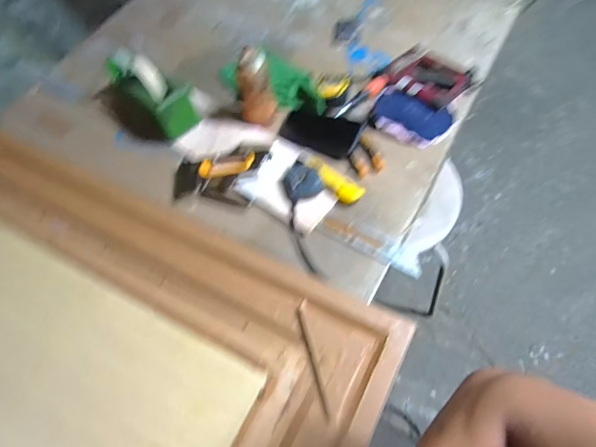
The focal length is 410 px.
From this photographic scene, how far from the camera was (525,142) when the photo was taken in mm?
1753

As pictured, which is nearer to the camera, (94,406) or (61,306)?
(94,406)

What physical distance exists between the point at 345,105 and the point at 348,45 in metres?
0.205

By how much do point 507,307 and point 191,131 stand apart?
1204mm

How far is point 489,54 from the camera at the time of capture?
0.883 m

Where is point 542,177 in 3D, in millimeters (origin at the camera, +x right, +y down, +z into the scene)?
(989, -186, 1612)

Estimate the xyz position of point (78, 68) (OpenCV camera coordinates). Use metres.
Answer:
(-0.499, -0.354, 0.964)

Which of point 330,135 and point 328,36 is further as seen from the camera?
point 328,36

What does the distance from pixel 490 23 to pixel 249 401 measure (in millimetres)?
949

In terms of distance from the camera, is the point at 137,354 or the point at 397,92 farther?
the point at 397,92

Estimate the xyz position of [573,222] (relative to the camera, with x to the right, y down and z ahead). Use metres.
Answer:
(1.053, -0.004, 1.519)

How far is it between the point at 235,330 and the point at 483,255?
3.896ft

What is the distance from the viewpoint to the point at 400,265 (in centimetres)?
67.3

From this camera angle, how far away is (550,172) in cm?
161.4

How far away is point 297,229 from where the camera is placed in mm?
715

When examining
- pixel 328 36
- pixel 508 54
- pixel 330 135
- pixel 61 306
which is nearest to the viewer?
pixel 61 306

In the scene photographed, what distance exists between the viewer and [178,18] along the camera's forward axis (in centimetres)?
105.8

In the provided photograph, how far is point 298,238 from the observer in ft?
2.345

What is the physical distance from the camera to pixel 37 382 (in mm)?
602

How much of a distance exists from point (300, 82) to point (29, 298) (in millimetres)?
626

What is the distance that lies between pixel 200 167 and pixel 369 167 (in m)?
0.317

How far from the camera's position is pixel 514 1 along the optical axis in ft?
3.136

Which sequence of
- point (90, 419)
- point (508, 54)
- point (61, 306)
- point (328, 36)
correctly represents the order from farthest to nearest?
1. point (508, 54)
2. point (328, 36)
3. point (61, 306)
4. point (90, 419)
